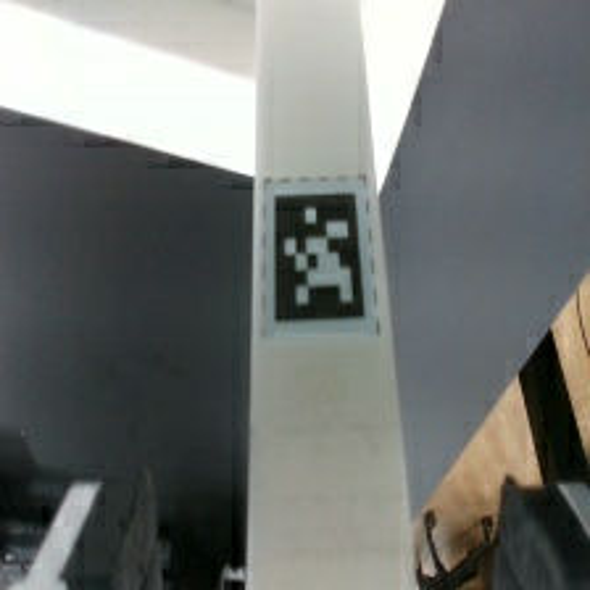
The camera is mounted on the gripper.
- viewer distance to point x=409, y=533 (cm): 7.8
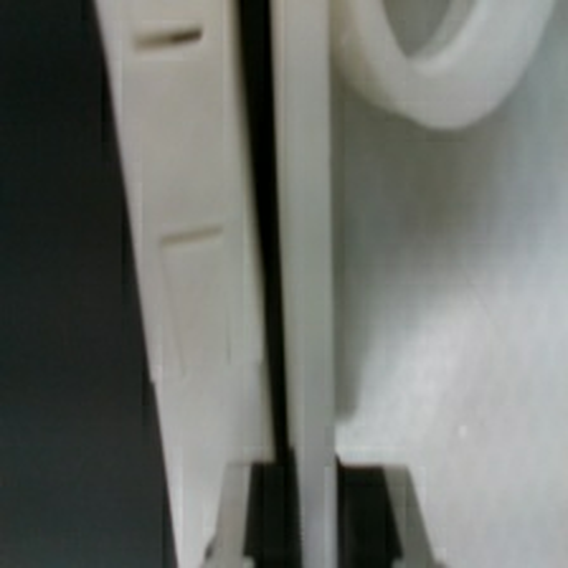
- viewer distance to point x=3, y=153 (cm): 9.7
